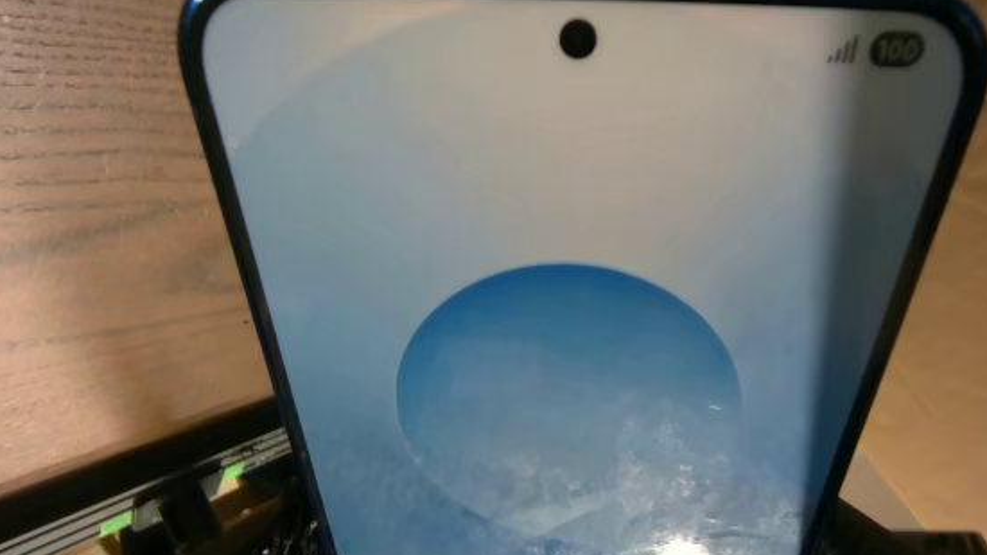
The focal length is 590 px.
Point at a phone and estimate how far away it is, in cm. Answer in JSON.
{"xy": [584, 196], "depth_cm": 6.5}
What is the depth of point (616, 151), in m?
0.063
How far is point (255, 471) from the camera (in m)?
0.370
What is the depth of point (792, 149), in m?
0.062
